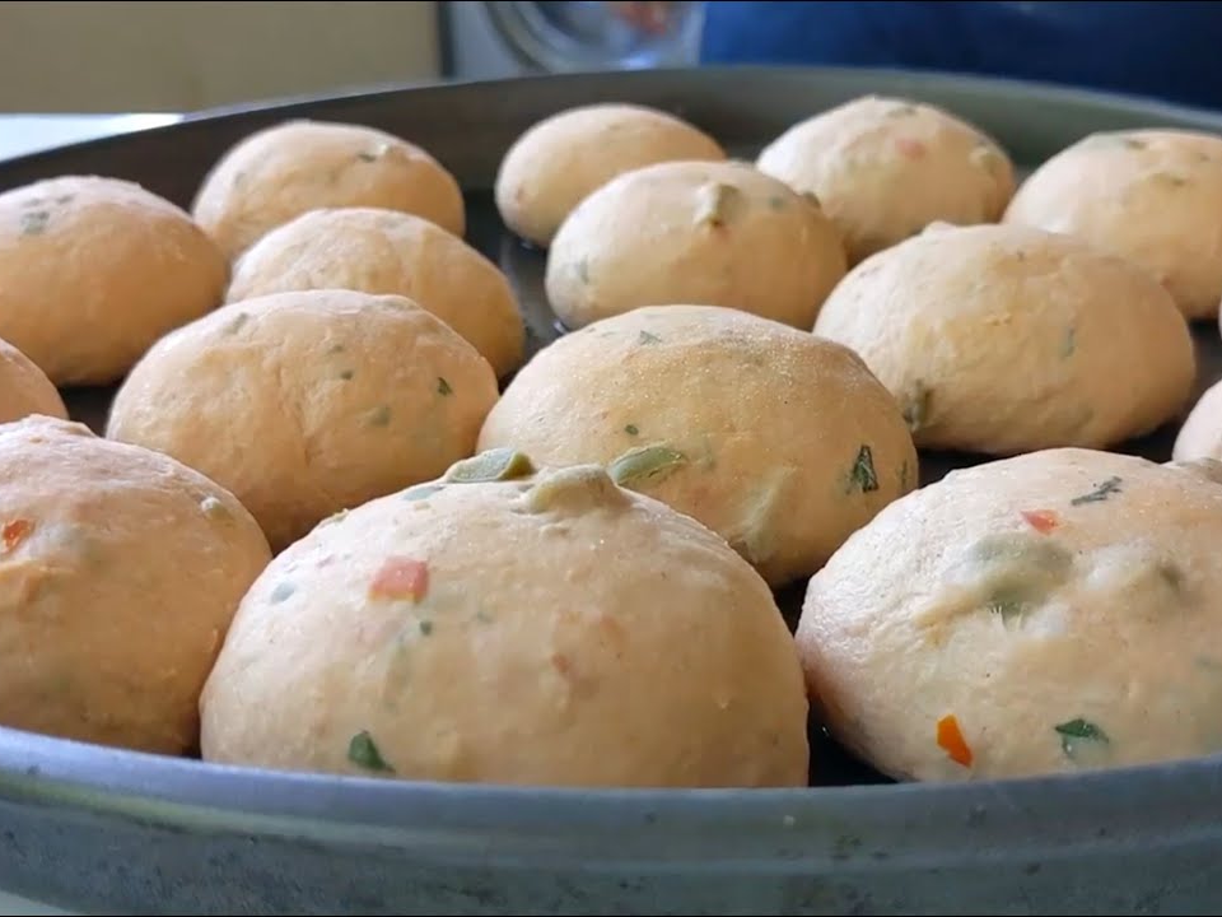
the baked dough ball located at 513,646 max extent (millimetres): 68
